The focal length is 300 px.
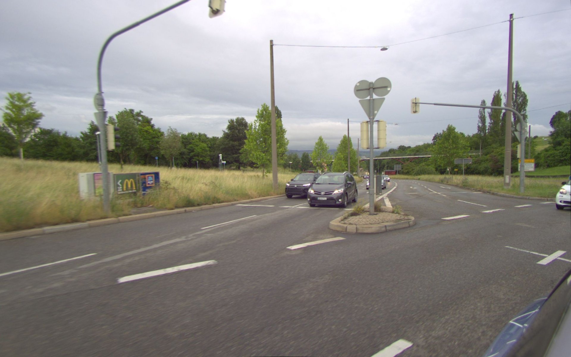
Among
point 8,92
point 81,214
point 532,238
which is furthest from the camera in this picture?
point 8,92

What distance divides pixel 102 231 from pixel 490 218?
11.7 meters

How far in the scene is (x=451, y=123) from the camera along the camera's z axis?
190 ft

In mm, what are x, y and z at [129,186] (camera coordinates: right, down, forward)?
(-6714, 509, 13033)

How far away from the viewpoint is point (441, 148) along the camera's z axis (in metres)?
58.4

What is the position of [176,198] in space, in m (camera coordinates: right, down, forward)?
(-4.45, 0.97, 12.52)

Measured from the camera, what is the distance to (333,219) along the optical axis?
28.1 feet

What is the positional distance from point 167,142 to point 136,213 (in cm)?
3542

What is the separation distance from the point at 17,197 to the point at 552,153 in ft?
279

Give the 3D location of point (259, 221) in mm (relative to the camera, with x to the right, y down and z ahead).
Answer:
(-706, 1428, 9368)

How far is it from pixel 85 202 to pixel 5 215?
8.95 feet

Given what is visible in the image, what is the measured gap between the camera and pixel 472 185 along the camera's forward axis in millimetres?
27399

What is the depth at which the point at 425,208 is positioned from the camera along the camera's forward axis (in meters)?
12.0

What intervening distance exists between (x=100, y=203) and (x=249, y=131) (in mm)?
20817

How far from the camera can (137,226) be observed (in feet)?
28.0

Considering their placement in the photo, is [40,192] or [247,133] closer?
[40,192]

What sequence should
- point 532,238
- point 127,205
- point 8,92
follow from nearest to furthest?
point 532,238
point 127,205
point 8,92

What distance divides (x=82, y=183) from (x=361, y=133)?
423 inches

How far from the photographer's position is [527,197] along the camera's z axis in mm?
16587

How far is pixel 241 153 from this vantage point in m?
68.6

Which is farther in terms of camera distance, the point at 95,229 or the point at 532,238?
the point at 95,229

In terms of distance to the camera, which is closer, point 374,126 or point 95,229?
point 95,229

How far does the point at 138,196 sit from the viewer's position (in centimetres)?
1320
